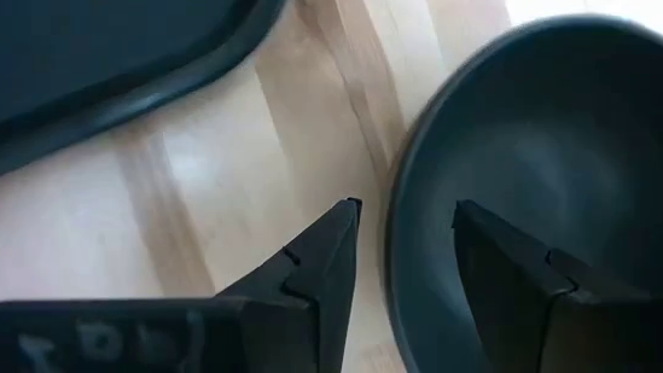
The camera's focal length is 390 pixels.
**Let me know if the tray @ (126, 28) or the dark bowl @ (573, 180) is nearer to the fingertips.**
dark bowl

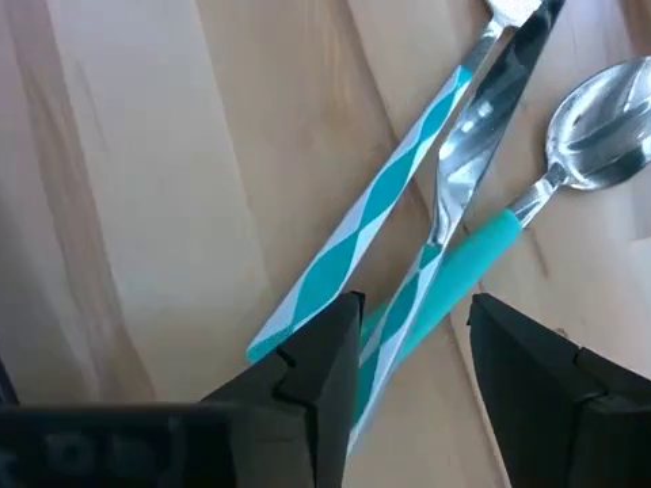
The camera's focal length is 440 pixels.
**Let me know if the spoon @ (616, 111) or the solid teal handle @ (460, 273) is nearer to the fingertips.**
solid teal handle

